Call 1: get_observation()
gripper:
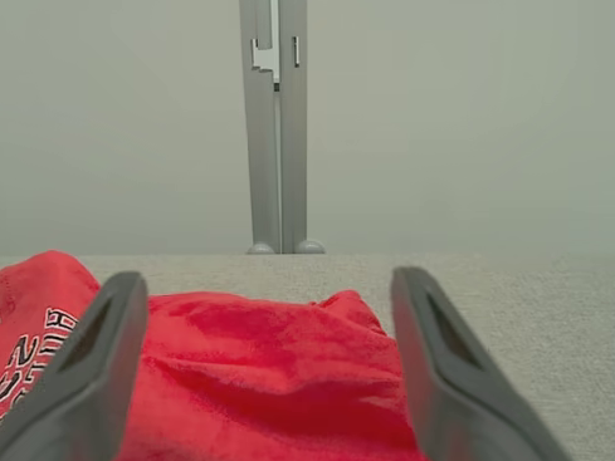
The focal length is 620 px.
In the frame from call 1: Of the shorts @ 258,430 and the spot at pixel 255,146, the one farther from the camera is the spot at pixel 255,146.
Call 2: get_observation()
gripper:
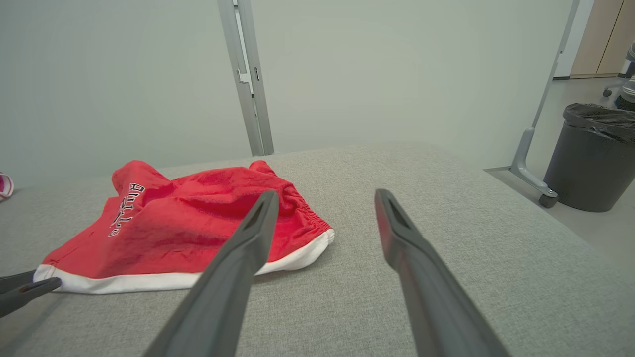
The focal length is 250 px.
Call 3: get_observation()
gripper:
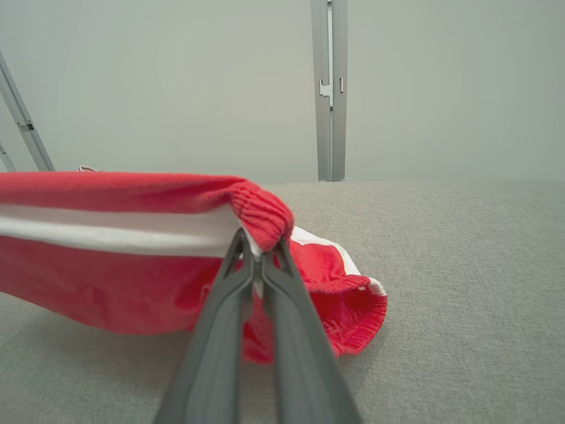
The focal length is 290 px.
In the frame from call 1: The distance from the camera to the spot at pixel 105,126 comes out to 75.1 cm.
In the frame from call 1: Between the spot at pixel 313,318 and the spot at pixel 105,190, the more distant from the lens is the spot at pixel 105,190.
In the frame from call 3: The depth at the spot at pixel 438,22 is 62.7 cm.
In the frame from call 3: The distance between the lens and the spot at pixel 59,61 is 77.3 cm.
